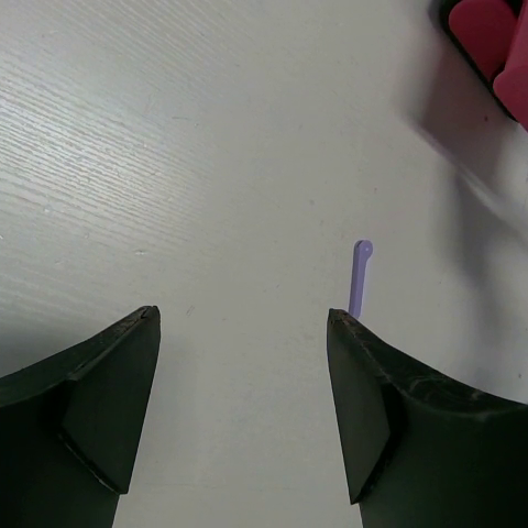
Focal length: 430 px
### How far in front of the tool tip does the purple stick sit along the gripper's pointing direction, ignoring sideways offset? Tell me briefly.
156 mm along the approach axis.

### does the gripper need to shift left to line up with the purple stick
No.

